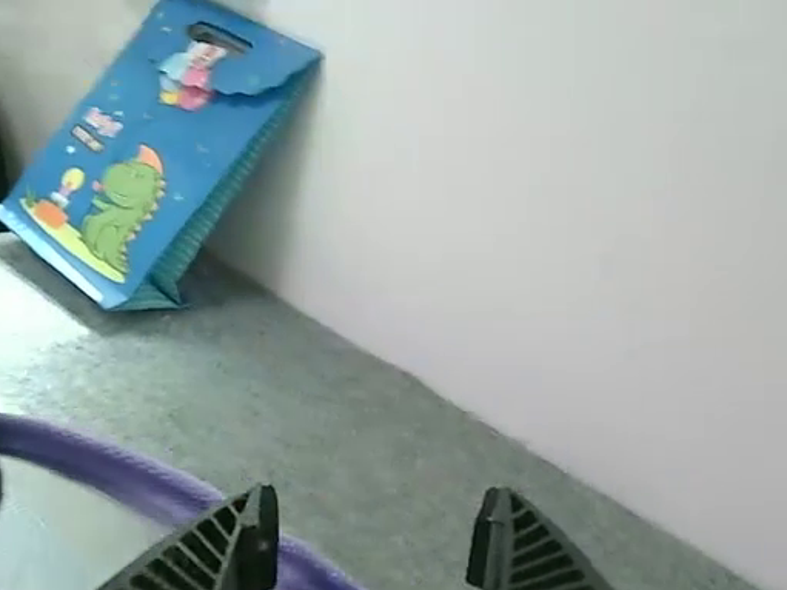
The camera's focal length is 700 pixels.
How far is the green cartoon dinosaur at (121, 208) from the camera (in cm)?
54.8
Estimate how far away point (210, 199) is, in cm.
52.5
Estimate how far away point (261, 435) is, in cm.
45.6
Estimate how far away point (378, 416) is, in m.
0.49
